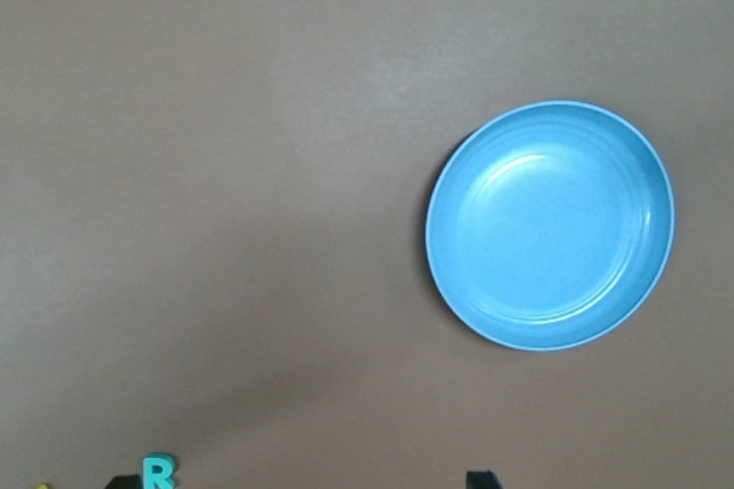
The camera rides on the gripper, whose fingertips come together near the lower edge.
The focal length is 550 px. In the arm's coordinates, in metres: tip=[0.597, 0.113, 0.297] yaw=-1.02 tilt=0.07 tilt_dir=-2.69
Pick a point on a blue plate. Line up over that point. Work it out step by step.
Blue plate: pixel (552, 212)
Going straight down, the gripper lands at: (328, 286)
Error right in the picture ≈ 0.184 m
Error up in the picture ≈ 0.061 m
Picture right, in the arm's axes = (cos(yaw), sin(yaw)) = (cos(-1.02), sin(-1.02)) = (0.523, -0.852)
Picture up, in the arm's axes = (-sin(yaw), cos(yaw)) = (0.852, 0.523)
Move = error right × picture right + error up × picture up = 0.184 × (0.523, -0.852) + 0.061 × (0.852, 0.523) = (0.148, -0.125) m
Target = tip + move = (0.597, 0.113) + (0.148, -0.125) = (0.745, -0.012) m
Length of the move = √(0.148² + (-0.125)²) = 0.194 m
Already lined up (within 0.02 m)? 0.194 ≥ 0.02, so no
